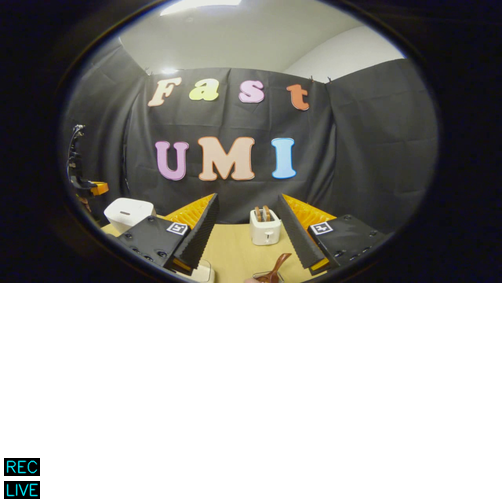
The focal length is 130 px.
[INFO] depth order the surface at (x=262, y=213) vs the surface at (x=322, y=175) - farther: The surface at (x=322, y=175)
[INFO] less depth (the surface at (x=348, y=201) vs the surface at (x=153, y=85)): The surface at (x=348, y=201)
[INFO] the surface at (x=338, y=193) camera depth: 28.9 inches
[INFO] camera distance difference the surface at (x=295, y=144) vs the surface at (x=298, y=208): 29.8 inches
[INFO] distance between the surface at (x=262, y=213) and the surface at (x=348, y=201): 26.0 inches
